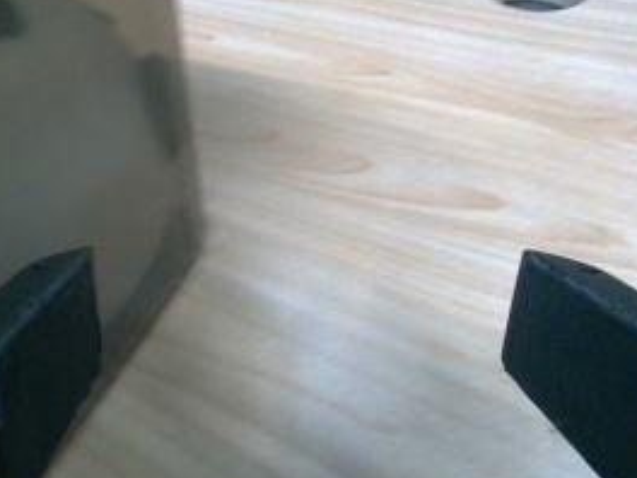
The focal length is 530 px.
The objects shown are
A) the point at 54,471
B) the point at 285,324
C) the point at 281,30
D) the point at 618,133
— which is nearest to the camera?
the point at 54,471

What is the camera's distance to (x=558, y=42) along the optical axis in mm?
263

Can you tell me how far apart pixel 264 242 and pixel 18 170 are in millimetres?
93

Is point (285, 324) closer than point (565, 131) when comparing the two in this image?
Yes

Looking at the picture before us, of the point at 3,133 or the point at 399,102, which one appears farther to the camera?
the point at 399,102

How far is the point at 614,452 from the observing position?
0.257 ft

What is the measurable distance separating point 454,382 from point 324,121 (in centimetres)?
12.4

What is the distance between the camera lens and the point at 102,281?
0.14 meters

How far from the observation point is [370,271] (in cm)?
17.6

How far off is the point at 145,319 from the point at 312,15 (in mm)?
202

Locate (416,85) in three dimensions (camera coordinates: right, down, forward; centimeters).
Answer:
(4.3, -6.8, 24.4)

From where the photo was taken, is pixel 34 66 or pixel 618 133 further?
pixel 618 133

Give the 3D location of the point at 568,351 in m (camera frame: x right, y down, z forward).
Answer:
(0.039, 0.018, 0.088)

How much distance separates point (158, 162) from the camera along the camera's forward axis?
14.7 centimetres

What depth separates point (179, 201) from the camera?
6.41 inches

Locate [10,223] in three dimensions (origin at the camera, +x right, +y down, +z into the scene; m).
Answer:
(-0.057, -0.003, 0.090)

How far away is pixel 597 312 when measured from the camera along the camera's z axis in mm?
82

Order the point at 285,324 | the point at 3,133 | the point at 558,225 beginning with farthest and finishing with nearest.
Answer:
the point at 558,225 > the point at 285,324 > the point at 3,133

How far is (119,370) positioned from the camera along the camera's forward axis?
152 millimetres

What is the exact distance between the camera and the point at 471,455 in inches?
5.43

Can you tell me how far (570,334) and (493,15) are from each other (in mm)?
238

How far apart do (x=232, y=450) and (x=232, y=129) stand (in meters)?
0.14

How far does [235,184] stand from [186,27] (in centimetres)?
13.4
